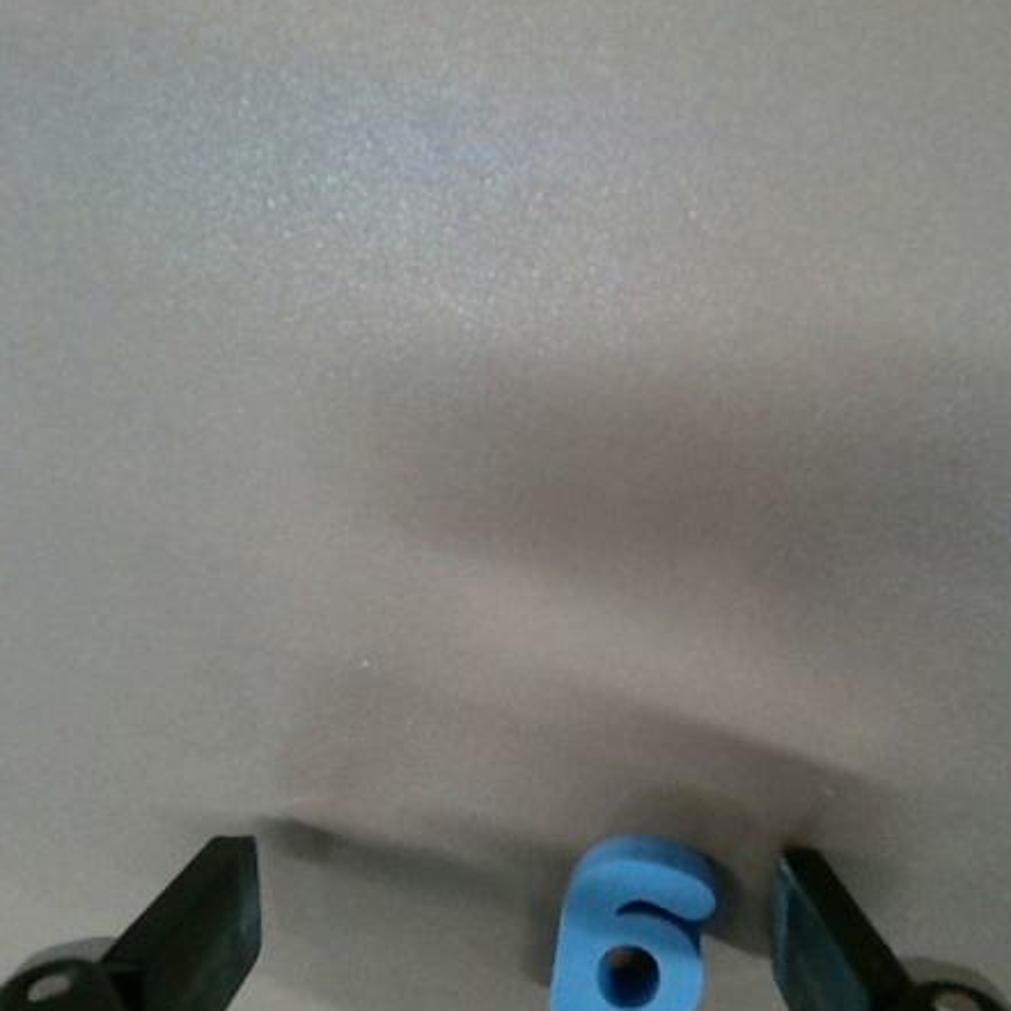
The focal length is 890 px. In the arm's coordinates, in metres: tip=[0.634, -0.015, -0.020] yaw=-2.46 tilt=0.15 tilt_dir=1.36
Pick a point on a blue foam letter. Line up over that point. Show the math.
Blue foam letter: at (643, 890)
Going straight down, the gripper lands at: (520, 886)
Gap right in the image ~ 0.024 m
Gap up in the image ~ 0.014 m
Image right, in the arm's axes = (cos(yaw), sin(yaw)) = (cos(-2.46), sin(-2.46)) = (-0.777, -0.630)
Image up, in the arm's axes = (-sin(yaw), cos(yaw)) = (0.630, -0.777)
Move = gap right * image right + gap up * image up = 0.024 * (-0.777, -0.630) + 0.014 * (0.630, -0.777) = (-0.010, -0.026) m
Target = tip + move = (0.634, -0.015) + (-0.010, -0.026) = (0.624, -0.041) m
Distance to move = sqrt((-0.010)**2 + (-0.026)**2) = 0.028 m
Lined up to begin with (within 0.02 m)? 0.028 >= 0.02, so no
